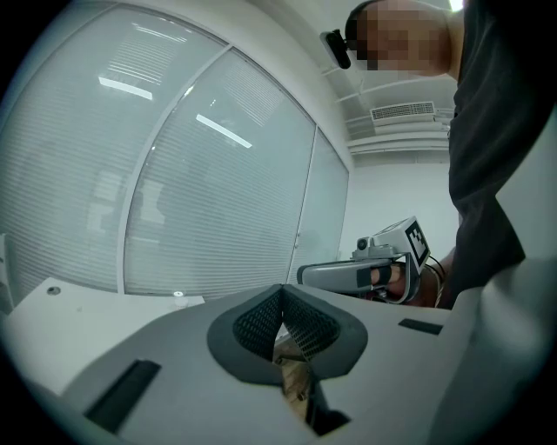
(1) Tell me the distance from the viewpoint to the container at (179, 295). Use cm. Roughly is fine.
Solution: Approximately 51 cm.
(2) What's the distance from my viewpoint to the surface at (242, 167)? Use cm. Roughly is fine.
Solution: Approximately 70 cm.
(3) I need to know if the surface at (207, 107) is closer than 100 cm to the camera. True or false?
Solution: True.
